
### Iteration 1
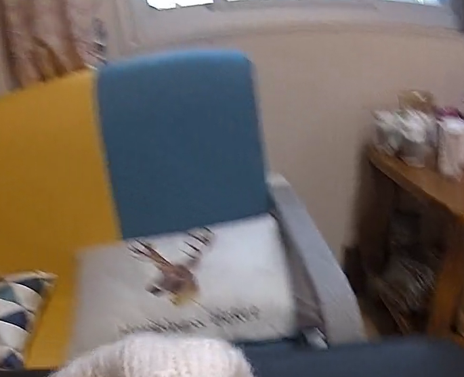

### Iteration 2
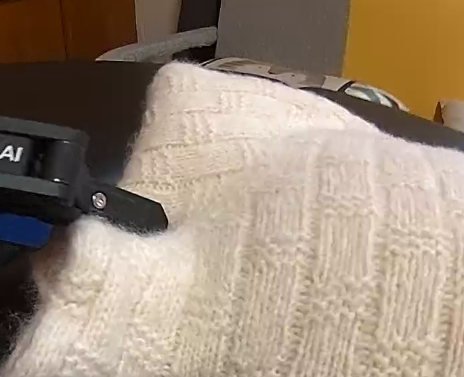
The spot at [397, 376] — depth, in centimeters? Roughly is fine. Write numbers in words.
Nine centimetres.
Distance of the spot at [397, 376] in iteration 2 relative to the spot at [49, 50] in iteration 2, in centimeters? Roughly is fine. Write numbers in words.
One hundred forty-two centimetres.
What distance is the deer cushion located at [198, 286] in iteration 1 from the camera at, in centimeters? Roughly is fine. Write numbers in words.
Eighty centimetres.
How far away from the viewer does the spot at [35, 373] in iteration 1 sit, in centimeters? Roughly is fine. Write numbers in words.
Fifty centimetres.
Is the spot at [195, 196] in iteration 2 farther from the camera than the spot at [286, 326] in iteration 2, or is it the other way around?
The spot at [195, 196] in iteration 2.
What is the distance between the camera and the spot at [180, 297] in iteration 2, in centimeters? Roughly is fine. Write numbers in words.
Twelve centimetres.
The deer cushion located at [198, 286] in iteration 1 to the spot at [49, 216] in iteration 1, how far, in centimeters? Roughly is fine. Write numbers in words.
Forty-four centimetres.
